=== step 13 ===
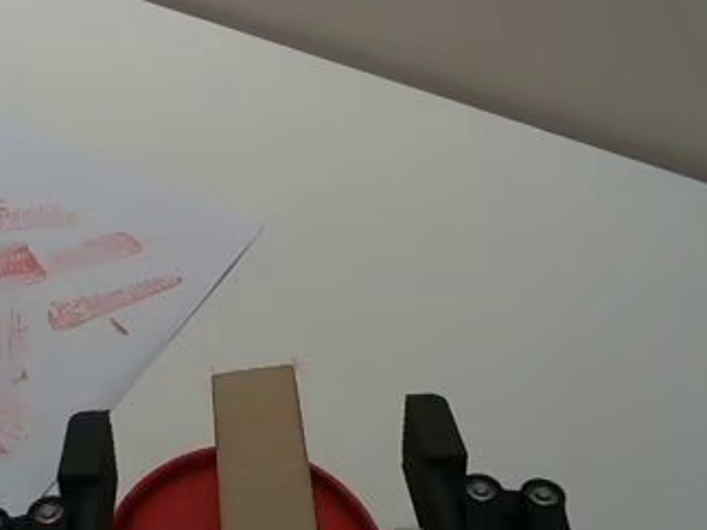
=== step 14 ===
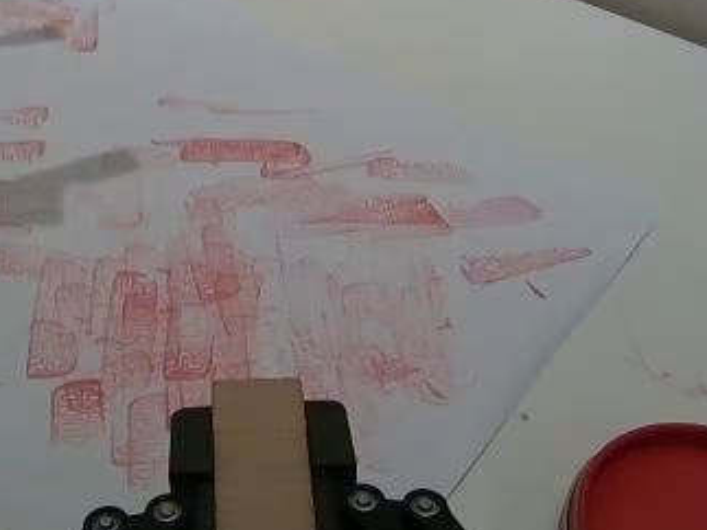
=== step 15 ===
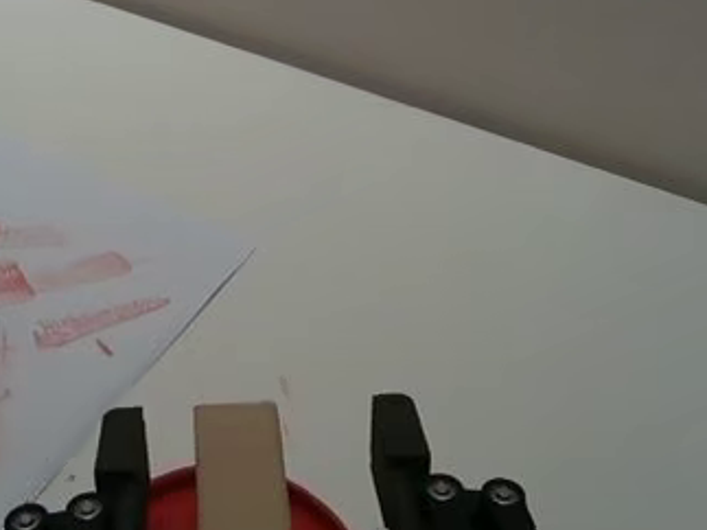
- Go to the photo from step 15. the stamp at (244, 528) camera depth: 140 mm
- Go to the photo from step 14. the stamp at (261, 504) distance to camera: 144 mm
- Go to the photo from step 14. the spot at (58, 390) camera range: 195 mm
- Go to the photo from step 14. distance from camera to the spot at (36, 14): 314 mm
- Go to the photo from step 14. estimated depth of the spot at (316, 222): 253 mm
